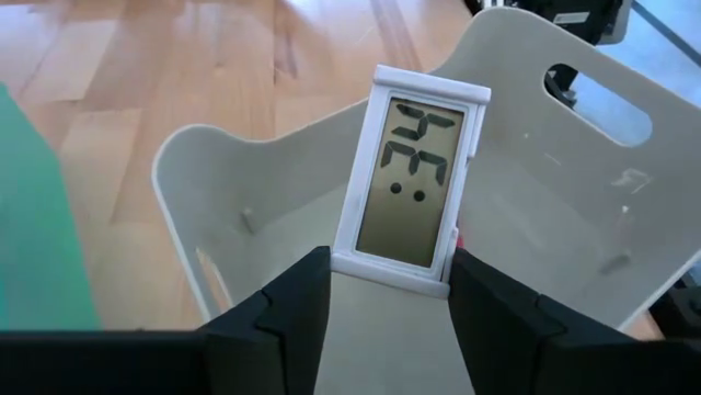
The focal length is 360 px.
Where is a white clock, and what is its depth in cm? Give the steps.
Position in the image: (395, 241)
Endpoints: (387, 284), (432, 76)
Span in the image = sqrt((432 - 387)**2 + (284 - 76)**2) = 213 px
Real span ~ 6.1 cm
Distance = focal length * real span / span in the image = 360 * 6.1 / 213 = 10.3 cm
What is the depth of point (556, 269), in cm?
18.9
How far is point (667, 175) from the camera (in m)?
0.16
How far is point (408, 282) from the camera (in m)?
0.10
